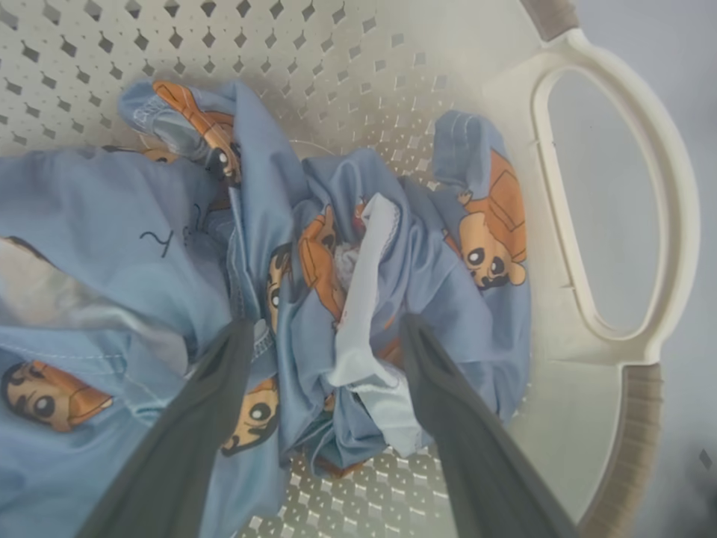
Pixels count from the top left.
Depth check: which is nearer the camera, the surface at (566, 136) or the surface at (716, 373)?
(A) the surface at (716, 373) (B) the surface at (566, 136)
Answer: (B)
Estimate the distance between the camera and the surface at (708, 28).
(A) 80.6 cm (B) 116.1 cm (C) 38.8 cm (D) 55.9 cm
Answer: (C)
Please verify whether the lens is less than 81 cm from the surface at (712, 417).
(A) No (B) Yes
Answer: (B)
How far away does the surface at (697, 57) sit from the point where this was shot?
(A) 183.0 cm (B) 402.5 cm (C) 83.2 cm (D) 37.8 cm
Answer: (D)
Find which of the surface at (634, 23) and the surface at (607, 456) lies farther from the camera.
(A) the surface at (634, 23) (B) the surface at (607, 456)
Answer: (A)
